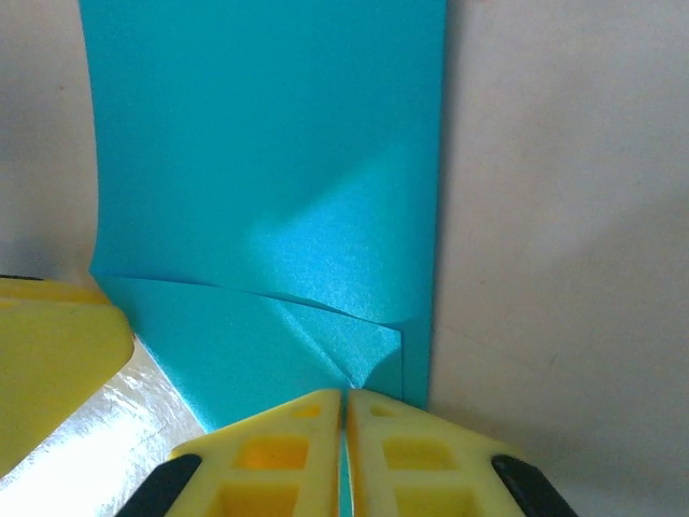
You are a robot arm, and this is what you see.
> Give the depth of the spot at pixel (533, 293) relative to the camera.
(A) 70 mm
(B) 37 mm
(A)
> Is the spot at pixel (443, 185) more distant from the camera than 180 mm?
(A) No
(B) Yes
(A)
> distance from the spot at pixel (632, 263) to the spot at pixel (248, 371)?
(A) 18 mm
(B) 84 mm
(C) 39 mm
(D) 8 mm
(B)
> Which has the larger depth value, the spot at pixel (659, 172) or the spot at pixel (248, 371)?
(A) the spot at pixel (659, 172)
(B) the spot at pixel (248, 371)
(B)
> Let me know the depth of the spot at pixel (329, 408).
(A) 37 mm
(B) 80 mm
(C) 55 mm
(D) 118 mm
(B)
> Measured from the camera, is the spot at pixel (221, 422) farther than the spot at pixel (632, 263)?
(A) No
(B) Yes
(B)
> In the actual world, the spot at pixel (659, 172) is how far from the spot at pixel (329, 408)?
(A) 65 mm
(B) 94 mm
(A)
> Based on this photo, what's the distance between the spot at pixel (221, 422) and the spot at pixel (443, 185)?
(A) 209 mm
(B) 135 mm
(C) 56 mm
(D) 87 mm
(D)
